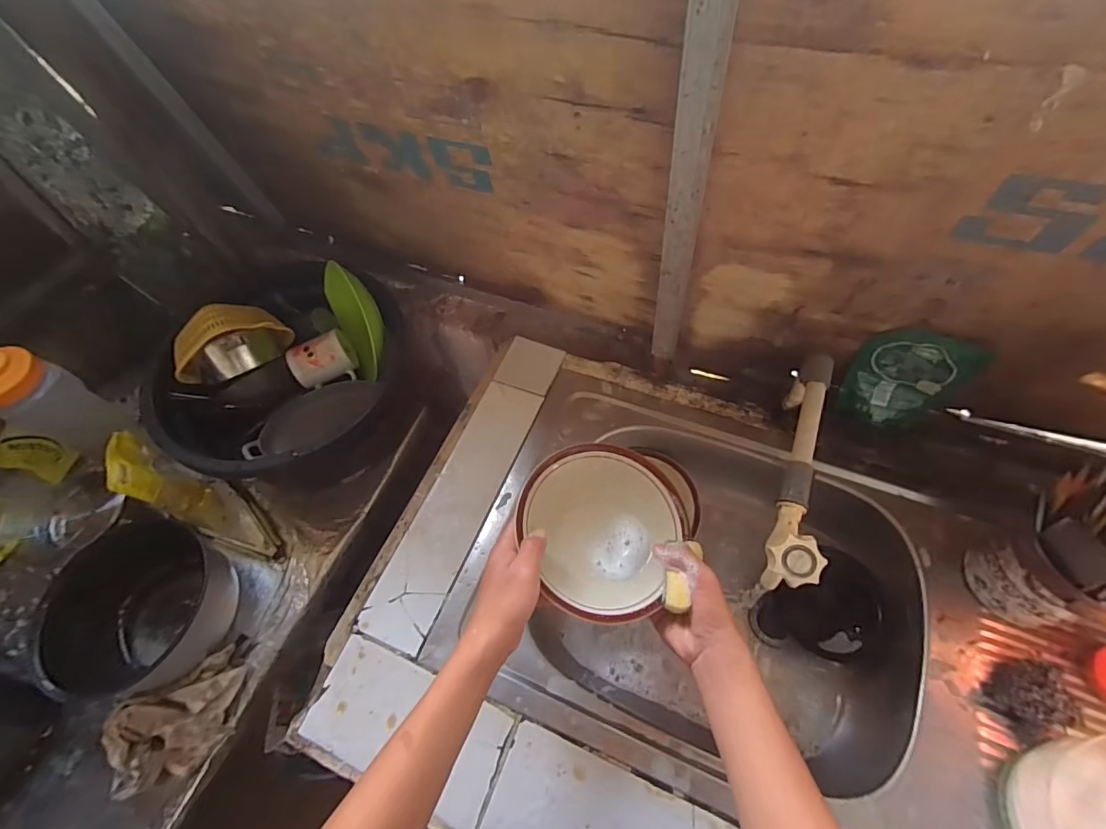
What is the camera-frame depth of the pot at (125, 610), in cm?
75.4
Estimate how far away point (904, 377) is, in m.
0.596
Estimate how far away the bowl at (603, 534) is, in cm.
51.1
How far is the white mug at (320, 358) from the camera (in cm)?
90.6
